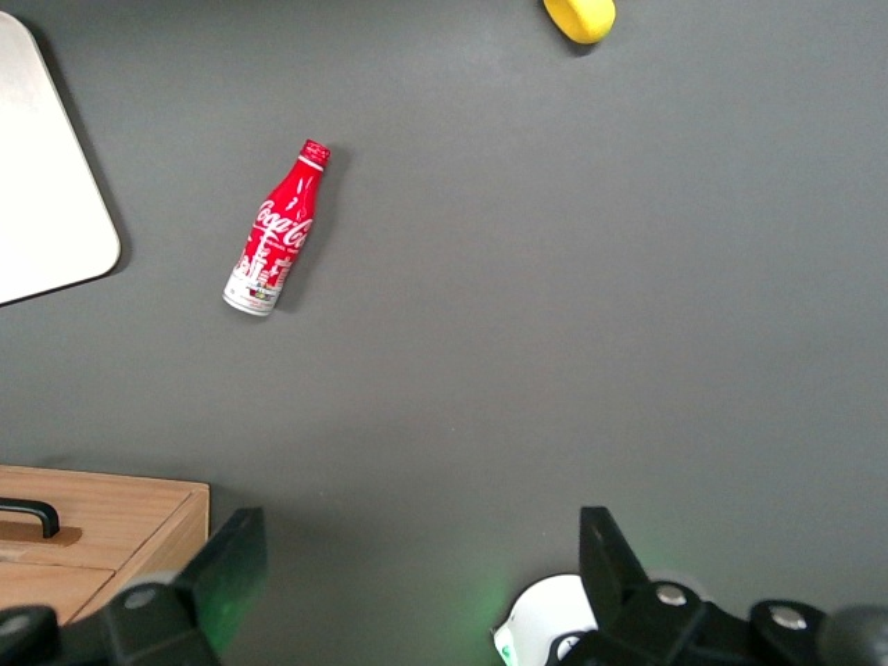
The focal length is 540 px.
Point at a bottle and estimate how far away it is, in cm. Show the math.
Location: (285, 218)
Opposite edges: (244, 311), (317, 143)
Apparent size = sqrt((317 - 244)**2 + (311 - 143)**2) = 183 px
True size ~ 19.6 cm
Depth = focal length * true size / apparent size = 540 * 19.6 / 183 = 57.8 cm
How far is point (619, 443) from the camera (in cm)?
66.1
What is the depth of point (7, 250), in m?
0.575
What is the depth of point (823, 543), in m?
0.706
